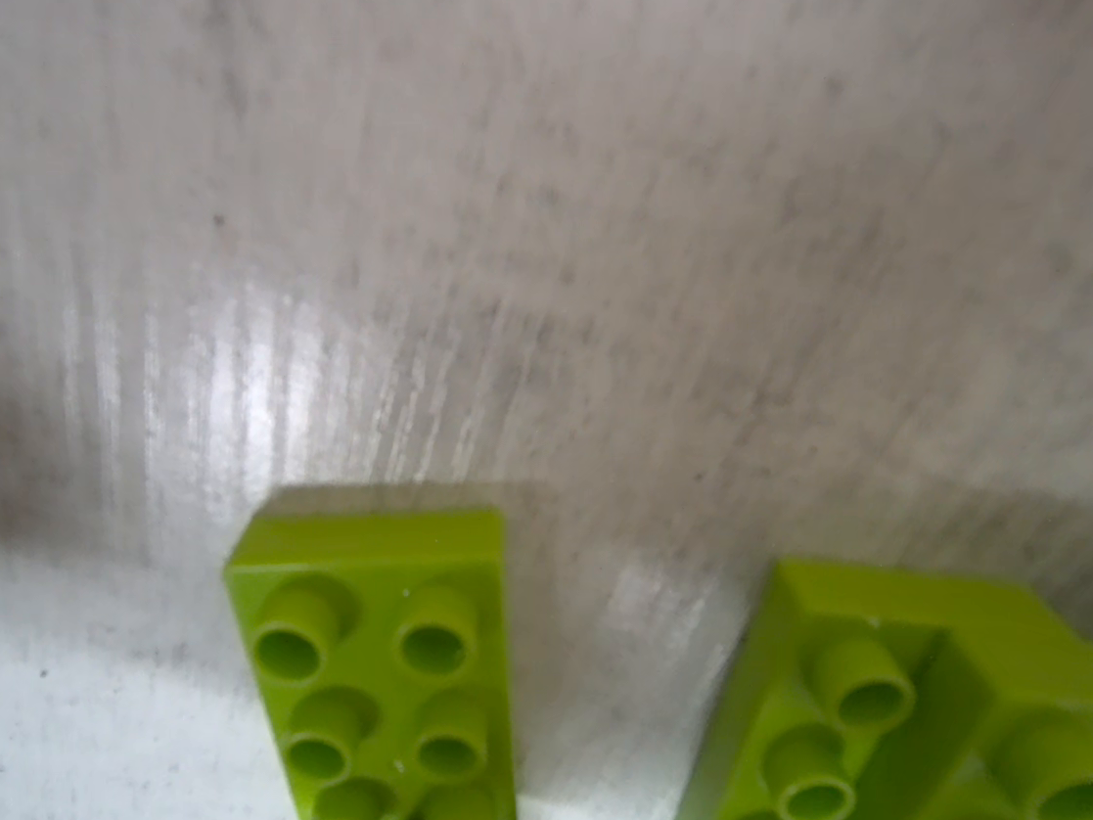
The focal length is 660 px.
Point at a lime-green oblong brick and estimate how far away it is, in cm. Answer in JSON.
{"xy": [377, 656], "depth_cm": 8.0}
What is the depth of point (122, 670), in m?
0.09
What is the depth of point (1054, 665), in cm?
6.8
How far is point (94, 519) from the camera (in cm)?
8.2
